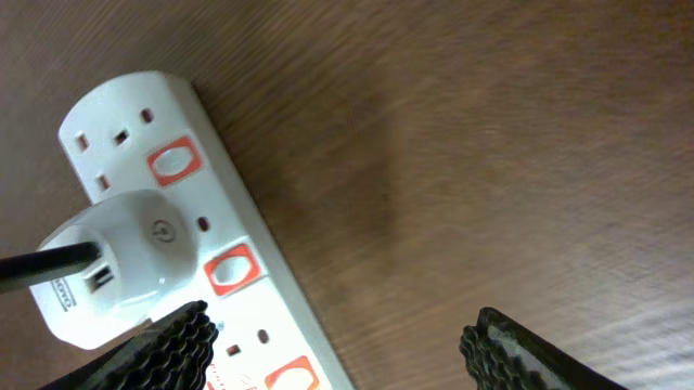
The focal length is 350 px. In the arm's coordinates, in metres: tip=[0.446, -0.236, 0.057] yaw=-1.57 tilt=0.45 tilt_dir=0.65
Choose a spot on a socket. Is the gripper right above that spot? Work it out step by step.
Socket: at (234, 234)
Spot straight below the gripper: (385, 261)
Offset right in the image ≈ -0.062 m
Offset up in the image ≈ 0.014 m
Image right, in the arm's axes = (cos(yaw), sin(yaw)) = (cos(-1.57), sin(-1.57)) = (0.001, -1.000)
Image up, in the arm's axes = (-sin(yaw), cos(yaw)) = (1.000, 0.001)
Move = offset right · image right + offset up · image up = -0.062 · (0.001, -1.000) + 0.014 · (1.000, 0.001) = (0.014, 0.062) m
New position = tip + move = (0.446, -0.236) + (0.014, 0.062) = (0.460, -0.174) m
Length of the move = √(0.014² + 0.062²) = 0.064 m
Lined up (within 0.02 m)? 0.064 ≥ 0.02, so no
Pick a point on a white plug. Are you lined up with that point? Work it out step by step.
White plug: at (119, 260)
Spot straight below the gripper: (385, 261)
Offset right in the image ≈ -0.083 m
Offset up in the image ≈ 0.010 m
Image right, in the arm's axes = (cos(yaw), sin(yaw)) = (cos(-1.57), sin(-1.57)) = (0.001, -1.000)
Image up, in the arm's axes = (-sin(yaw), cos(yaw)) = (1.000, 0.001)
Move = offset right · image right + offset up · image up = -0.083 · (0.001, -1.000) + 0.010 · (1.000, 0.001) = (0.010, 0.083) m
New position = tip + move = (0.446, -0.236) + (0.010, 0.083) = (0.456, -0.153) m
Length of the move = √(0.010² + 0.083²) = 0.084 m
Lined up (within 0.02 m)? 0.084 ≥ 0.02, so no
